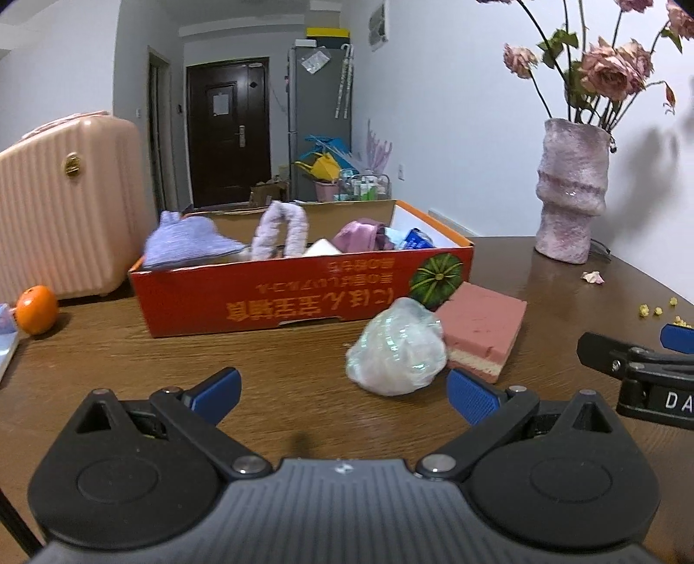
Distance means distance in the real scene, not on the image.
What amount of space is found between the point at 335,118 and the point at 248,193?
87.18 inches

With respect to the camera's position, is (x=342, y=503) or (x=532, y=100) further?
(x=532, y=100)

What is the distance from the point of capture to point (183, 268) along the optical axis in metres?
0.252

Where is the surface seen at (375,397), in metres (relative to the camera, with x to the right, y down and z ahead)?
(0.021, 0.076, 0.221)

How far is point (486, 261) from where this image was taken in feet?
1.497

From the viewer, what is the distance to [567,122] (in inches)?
14.60

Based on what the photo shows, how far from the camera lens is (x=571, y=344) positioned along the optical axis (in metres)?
0.264

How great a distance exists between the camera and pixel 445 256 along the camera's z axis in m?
0.294

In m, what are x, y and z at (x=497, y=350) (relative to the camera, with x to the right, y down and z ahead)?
(0.109, 0.043, 0.212)

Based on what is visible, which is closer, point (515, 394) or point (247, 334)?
point (515, 394)

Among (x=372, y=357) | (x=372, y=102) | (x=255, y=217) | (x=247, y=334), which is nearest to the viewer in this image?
(x=372, y=357)

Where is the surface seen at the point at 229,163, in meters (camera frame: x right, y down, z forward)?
(-1.626, -1.776, 4.119)

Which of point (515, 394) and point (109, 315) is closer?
point (515, 394)

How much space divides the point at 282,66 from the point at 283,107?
0.630 m

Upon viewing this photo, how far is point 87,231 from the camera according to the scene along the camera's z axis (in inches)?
11.50

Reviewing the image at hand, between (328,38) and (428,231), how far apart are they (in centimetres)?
294.3

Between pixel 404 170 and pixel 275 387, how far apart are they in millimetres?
1671

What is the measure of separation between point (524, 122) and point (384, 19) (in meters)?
1.458

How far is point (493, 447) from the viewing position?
0.065 metres

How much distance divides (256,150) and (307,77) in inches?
78.04

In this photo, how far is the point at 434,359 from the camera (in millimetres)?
201

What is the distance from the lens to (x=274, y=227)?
322mm

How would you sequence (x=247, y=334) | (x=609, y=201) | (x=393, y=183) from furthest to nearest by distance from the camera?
(x=393, y=183)
(x=609, y=201)
(x=247, y=334)
